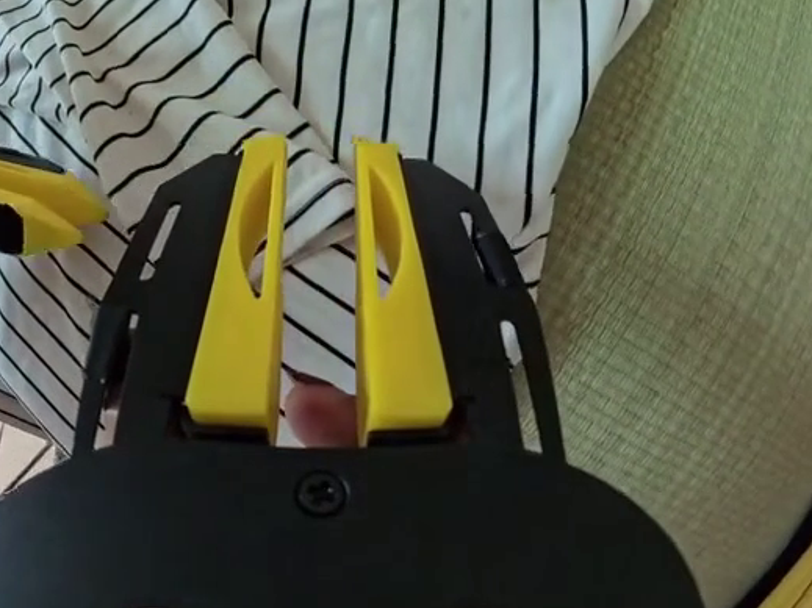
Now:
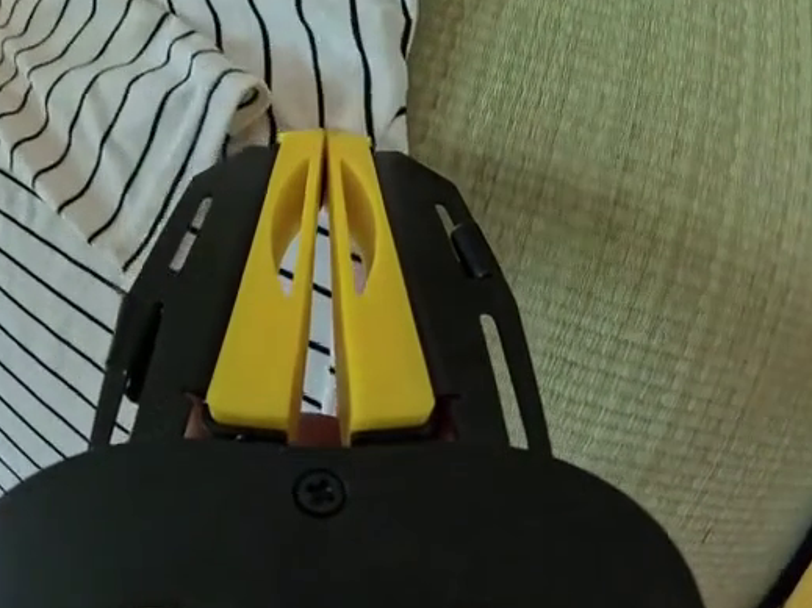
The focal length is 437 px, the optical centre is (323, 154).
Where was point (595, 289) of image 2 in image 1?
[669, 363]
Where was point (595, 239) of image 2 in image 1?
[680, 324]
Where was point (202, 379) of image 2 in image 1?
on the gripper
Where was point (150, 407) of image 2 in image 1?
on the gripper
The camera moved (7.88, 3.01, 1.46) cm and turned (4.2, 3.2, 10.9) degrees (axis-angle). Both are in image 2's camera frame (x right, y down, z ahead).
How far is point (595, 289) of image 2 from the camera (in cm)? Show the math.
Same point in image 1: (669, 363)
Lens distortion: too large to triangulate
Estimated depth: about 16.7 cm
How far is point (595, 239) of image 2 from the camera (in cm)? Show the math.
Same point in image 1: (680, 324)
Lens distortion: too large to triangulate
Estimated depth: about 17.1 cm
